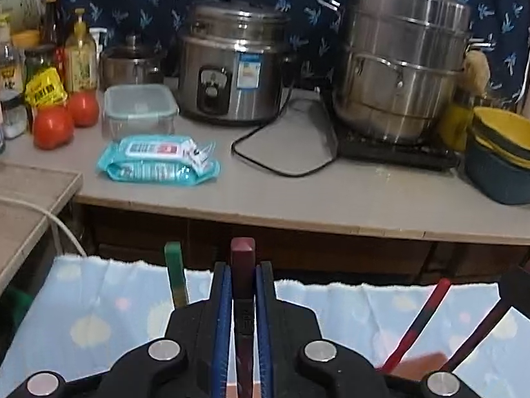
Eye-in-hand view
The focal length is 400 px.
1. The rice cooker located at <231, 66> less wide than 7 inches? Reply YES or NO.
NO.
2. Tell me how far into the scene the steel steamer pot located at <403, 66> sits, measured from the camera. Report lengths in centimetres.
~69.5 centimetres.
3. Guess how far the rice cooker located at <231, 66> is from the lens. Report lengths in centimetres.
~80.0 centimetres.
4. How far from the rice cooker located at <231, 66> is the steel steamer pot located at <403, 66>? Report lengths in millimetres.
~346 millimetres.
